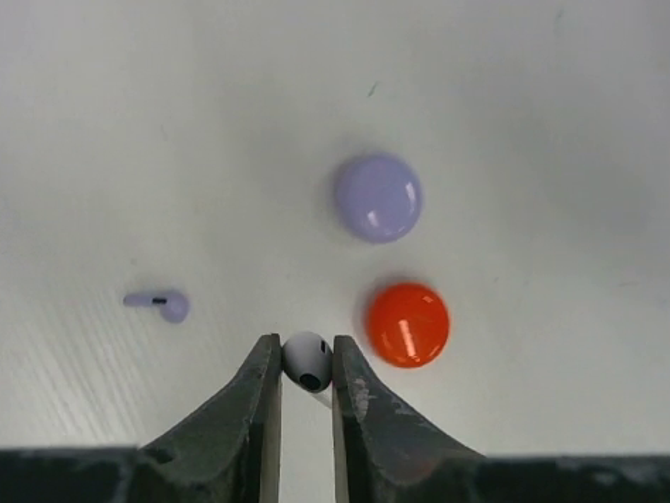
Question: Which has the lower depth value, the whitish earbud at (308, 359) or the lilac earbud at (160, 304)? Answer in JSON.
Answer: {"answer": "whitish earbud"}

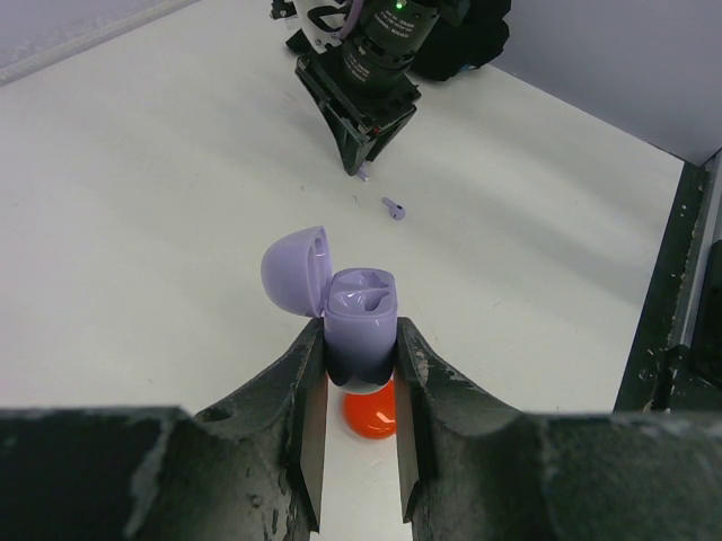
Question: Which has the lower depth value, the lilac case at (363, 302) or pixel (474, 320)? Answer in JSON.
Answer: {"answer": "lilac case at (363, 302)"}

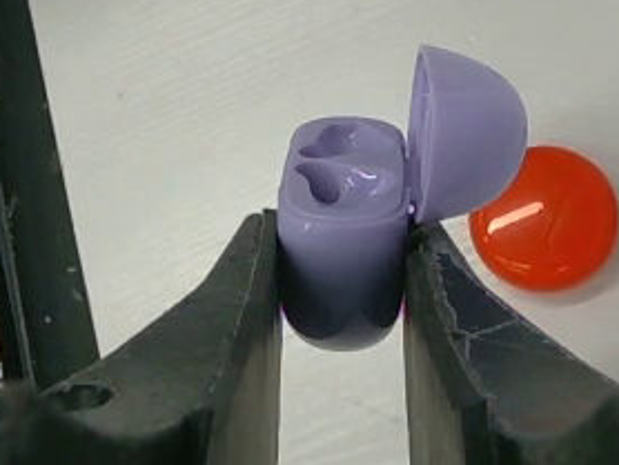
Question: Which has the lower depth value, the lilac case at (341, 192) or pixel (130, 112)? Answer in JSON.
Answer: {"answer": "lilac case at (341, 192)"}

